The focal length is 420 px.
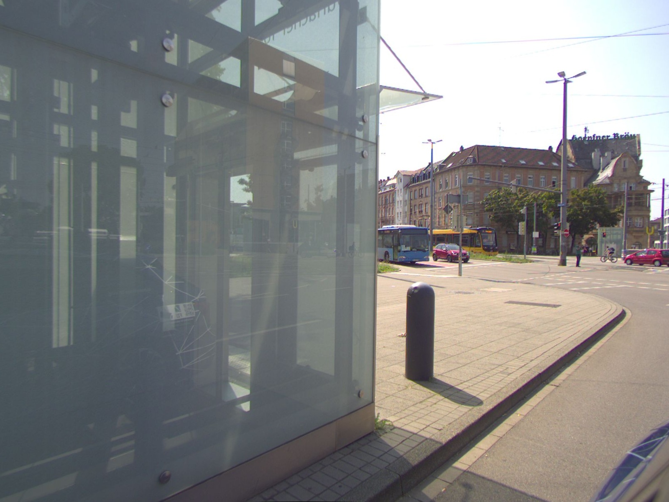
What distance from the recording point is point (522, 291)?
1383cm

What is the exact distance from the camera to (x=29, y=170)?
57.7 inches

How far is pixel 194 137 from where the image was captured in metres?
1.95

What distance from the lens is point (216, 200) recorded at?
83.1 inches

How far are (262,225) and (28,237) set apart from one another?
114cm

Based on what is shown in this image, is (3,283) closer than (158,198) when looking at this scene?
Yes

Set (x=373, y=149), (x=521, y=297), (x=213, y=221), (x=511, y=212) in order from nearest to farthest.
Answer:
(x=213, y=221) < (x=373, y=149) < (x=521, y=297) < (x=511, y=212)

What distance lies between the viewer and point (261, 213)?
234 centimetres

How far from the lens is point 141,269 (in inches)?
70.3

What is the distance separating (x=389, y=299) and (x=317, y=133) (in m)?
9.09

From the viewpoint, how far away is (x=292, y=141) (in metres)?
2.47

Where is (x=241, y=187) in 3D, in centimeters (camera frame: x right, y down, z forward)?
(-51, -33, 222)

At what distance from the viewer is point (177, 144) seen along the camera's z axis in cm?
192

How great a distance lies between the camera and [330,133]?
2750mm

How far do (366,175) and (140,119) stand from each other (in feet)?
5.46

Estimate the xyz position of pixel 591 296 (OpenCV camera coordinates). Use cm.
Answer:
(755, 129, 1283)

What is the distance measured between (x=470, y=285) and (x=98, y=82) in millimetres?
15655

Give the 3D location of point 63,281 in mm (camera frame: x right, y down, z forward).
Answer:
(-1053, 114, 1545)

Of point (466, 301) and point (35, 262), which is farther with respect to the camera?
point (466, 301)

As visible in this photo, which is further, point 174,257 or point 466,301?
point 466,301

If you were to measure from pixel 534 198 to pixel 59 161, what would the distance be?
71.0 meters

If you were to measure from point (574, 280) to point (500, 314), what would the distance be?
44.0 feet

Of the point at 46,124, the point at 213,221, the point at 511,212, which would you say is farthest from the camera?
the point at 511,212
